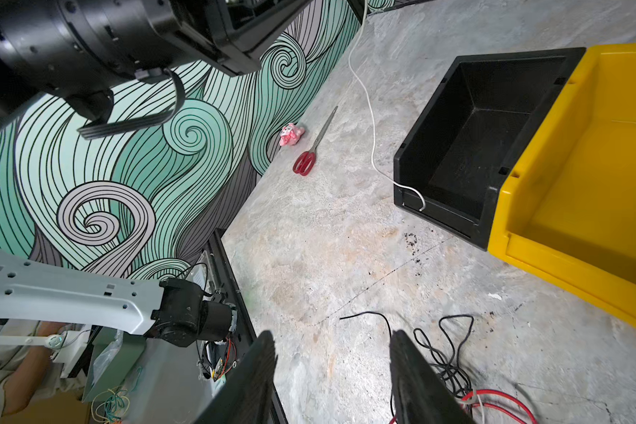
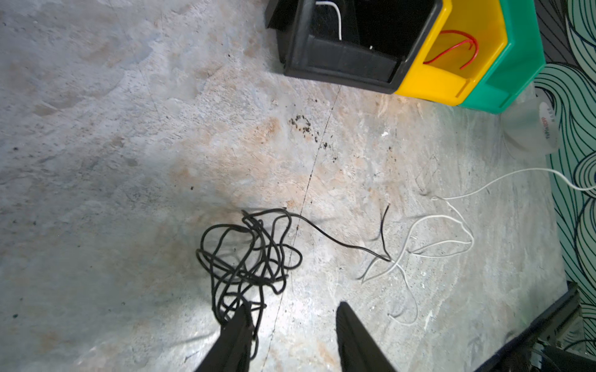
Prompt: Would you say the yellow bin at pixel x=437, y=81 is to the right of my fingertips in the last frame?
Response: yes

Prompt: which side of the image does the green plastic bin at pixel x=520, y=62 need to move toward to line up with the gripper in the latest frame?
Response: left

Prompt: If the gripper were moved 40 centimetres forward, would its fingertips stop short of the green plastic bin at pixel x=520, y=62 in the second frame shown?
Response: no

